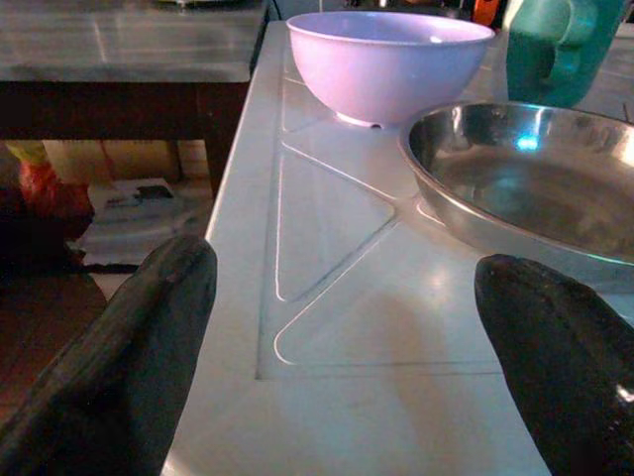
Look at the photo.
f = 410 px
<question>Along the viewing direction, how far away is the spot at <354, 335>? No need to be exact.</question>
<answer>5 inches</answer>
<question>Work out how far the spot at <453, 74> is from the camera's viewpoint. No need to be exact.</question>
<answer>9 inches</answer>
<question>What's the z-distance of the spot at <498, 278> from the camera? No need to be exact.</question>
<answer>4 inches</answer>
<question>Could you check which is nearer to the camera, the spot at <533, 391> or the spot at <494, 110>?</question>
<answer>the spot at <533, 391></answer>
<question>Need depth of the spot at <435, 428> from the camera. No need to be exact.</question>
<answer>4 inches</answer>
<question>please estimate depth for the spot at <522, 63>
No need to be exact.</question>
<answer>12 inches</answer>
